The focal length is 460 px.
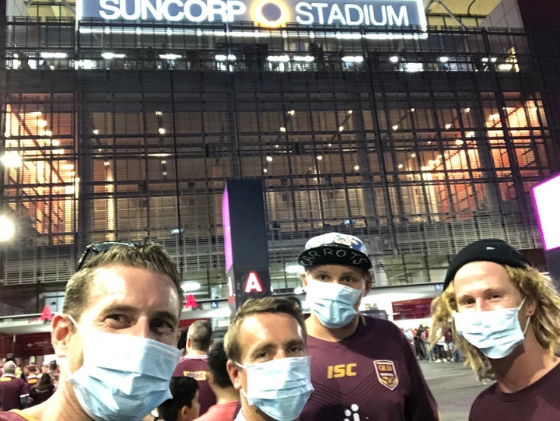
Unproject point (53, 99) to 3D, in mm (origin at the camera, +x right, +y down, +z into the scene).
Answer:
(-8619, -4199, 17625)

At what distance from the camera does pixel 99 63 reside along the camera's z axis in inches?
730

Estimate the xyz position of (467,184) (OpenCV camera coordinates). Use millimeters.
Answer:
(7717, -1086, 19047)

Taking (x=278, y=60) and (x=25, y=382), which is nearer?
(x=25, y=382)

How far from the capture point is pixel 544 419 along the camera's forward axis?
1583mm

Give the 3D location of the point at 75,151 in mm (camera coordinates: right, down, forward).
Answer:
(-7674, -2213, 17359)

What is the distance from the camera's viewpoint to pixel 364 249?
2318 mm

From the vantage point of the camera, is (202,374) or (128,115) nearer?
(202,374)

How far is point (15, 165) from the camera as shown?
16.8 meters

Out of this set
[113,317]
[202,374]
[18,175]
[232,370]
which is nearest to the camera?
[113,317]

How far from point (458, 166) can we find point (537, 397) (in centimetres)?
1917

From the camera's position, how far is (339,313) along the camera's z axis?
226 cm

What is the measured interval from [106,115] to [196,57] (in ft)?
14.5

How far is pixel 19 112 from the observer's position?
681 inches

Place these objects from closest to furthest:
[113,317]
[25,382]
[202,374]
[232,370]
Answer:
1. [113,317]
2. [232,370]
3. [202,374]
4. [25,382]

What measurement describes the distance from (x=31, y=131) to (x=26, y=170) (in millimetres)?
1527

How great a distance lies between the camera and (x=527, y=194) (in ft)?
62.7

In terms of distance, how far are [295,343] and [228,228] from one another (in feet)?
21.2

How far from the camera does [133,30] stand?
19.7 metres

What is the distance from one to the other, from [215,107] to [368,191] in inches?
278

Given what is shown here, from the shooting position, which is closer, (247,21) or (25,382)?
(25,382)

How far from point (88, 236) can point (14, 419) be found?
1698 cm

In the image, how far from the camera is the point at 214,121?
19156mm
